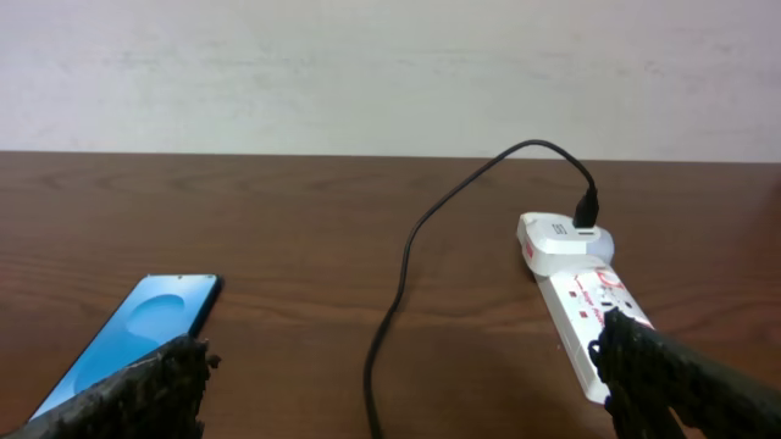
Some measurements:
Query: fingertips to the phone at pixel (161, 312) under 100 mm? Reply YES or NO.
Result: NO
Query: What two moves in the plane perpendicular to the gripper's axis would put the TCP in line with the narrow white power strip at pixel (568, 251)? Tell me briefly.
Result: Shift 14.5 cm to the right and 8.6 cm down.
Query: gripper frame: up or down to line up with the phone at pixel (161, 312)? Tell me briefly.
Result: Move the gripper down.
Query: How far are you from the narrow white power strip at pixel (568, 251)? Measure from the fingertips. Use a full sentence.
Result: Measured from the fingertips, the narrow white power strip at pixel (568, 251) is 26.8 cm away.
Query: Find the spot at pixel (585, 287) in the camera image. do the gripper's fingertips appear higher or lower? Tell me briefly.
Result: The gripper's fingertips are lower in the camera image.
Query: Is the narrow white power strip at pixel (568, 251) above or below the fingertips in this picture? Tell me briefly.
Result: The narrow white power strip at pixel (568, 251) appears above the fingertips in the picture.
